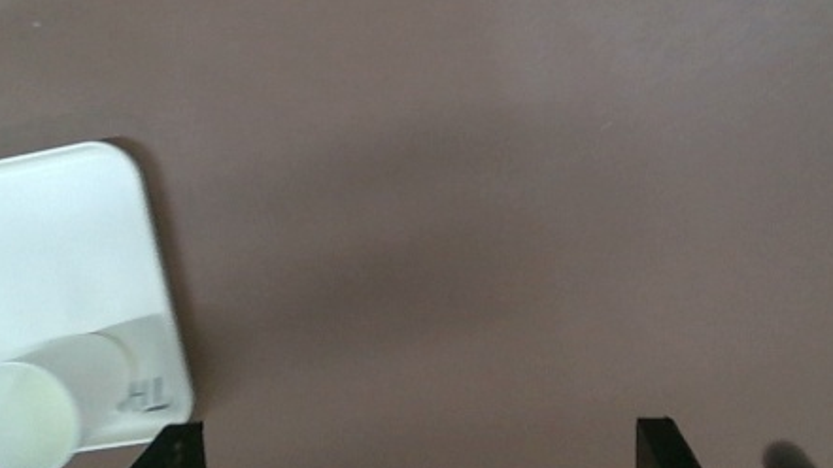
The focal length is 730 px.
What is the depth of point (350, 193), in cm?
49.9
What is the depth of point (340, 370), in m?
0.51
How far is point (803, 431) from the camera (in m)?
0.48
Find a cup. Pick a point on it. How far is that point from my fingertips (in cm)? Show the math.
Where the fingertips would meet: at (420, 431), depth ≈ 16.4 cm
Cup: at (31, 408), depth ≈ 44.3 cm
Forward = object depth - fingertip depth = 44.3 - 16.4 = 27.9 cm
Right of the fingertips ≈ -25.7 cm
Down from the fingertips ≈ 8.9 cm
Total distance = √(forward² + right² + down²) = √(27.9² + (-25.7)² + 8.9²) = 39.0 cm
